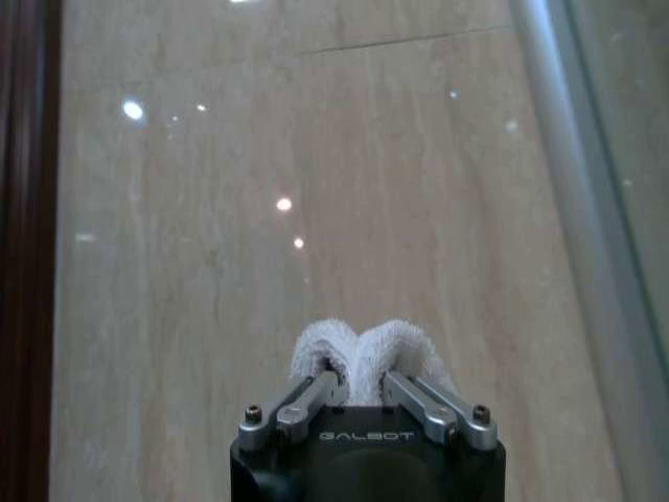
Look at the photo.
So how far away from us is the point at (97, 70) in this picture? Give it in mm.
354
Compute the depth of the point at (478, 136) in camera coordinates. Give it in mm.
345
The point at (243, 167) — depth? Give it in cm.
33.9
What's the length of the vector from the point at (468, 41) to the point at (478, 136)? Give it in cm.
8.4
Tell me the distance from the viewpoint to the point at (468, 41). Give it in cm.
36.3
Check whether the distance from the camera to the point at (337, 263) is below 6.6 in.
No.
